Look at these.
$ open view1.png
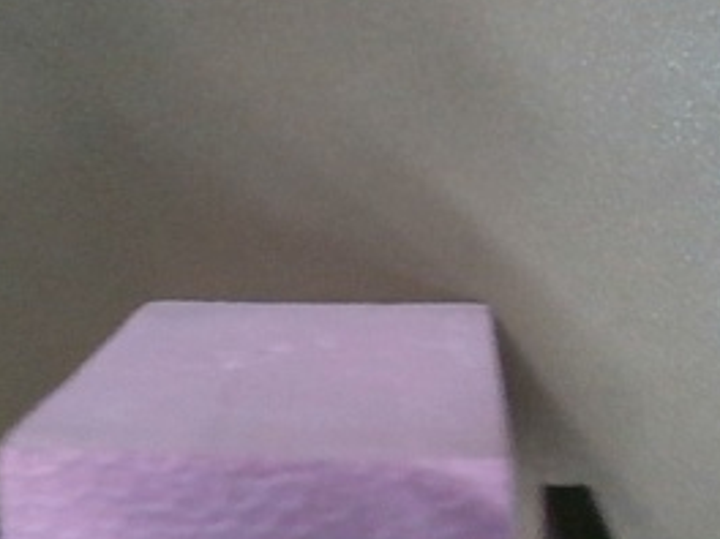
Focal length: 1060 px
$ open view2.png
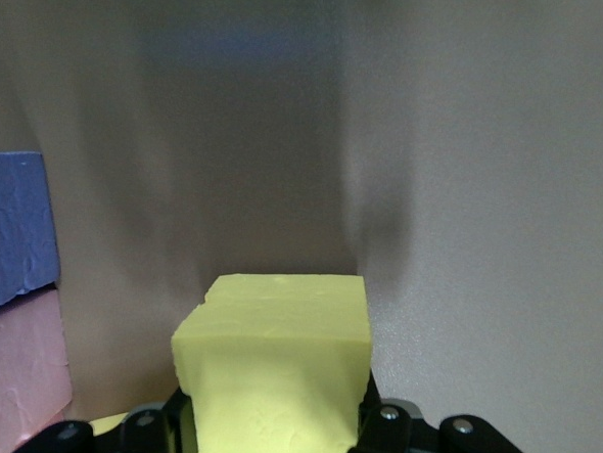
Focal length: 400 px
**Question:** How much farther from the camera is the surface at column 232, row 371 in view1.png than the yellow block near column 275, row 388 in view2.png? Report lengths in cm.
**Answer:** 3

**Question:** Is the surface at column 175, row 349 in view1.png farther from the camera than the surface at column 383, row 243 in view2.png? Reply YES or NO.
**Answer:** NO

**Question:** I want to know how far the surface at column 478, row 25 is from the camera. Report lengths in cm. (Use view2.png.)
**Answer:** 16

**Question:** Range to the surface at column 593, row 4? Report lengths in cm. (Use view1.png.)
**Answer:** 16

